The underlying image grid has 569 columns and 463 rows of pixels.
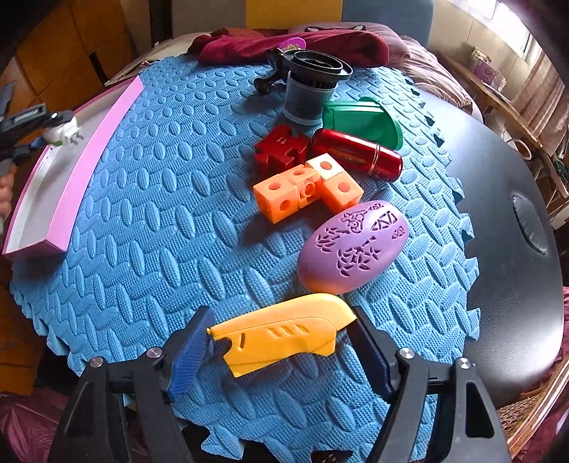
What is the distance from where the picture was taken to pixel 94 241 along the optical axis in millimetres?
141

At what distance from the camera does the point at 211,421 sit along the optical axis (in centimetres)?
9.8

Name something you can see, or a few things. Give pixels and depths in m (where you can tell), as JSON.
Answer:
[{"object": "purple egg-shaped case", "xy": [352, 246], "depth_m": 0.108}, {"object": "dark filter cup", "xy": [313, 89], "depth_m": 0.141}, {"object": "green container", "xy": [363, 121], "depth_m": 0.151}, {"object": "box", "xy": [89, 157]}, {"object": "red cylinder", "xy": [359, 151], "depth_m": 0.142}, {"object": "mat", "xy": [160, 232], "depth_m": 0.143}]

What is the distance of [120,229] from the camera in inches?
5.70

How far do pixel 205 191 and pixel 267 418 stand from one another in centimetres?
16.1

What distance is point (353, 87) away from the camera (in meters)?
0.224

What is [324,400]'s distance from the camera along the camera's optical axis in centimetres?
10.5

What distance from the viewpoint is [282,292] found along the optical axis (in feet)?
0.424

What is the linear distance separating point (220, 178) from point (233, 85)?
0.542 feet

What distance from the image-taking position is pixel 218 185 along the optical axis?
15.8 centimetres

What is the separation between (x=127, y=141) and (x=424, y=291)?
328 millimetres

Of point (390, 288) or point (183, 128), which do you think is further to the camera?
point (183, 128)

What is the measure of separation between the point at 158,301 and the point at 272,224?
93 millimetres

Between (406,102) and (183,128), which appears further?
(406,102)

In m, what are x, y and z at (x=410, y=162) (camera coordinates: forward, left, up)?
(0.173, -0.127, 0.083)

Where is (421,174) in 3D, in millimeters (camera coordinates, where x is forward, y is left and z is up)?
(168, -136, 71)

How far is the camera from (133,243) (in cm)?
14.0

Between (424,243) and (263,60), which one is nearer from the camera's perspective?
(424,243)
